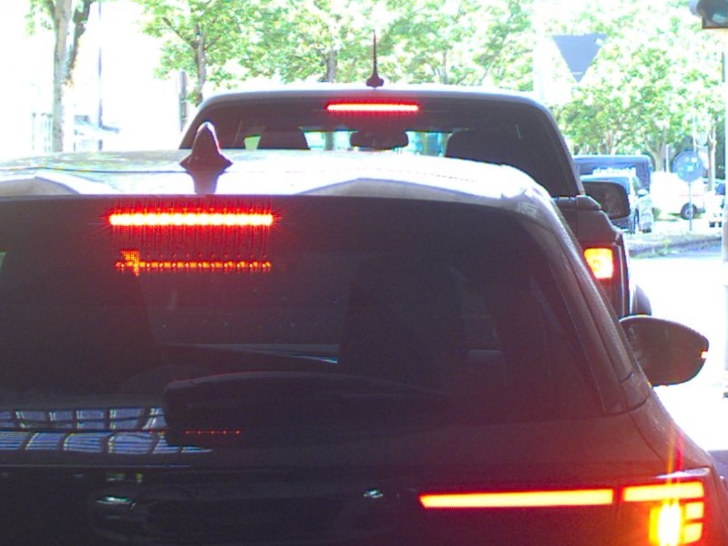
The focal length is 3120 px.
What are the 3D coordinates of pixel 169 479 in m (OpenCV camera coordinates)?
(-0.27, 0.29, 4.43)

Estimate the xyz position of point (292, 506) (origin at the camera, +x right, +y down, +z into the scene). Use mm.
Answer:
(-100, 321, 4349)

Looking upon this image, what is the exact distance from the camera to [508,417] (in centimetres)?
470

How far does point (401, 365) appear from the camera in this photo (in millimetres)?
4807

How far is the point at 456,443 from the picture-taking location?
14.7 feet

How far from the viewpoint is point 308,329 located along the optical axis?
187 inches

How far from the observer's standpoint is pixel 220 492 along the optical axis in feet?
14.3

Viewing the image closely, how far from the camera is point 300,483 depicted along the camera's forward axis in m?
4.40

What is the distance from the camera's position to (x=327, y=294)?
4.77 m

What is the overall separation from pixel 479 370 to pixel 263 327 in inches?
12.8

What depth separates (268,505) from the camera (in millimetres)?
4360

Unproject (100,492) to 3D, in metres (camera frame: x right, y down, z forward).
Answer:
(-0.36, 0.30, 4.30)

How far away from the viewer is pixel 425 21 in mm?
78240

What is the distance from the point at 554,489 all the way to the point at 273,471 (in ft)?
1.30

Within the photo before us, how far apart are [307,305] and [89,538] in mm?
598
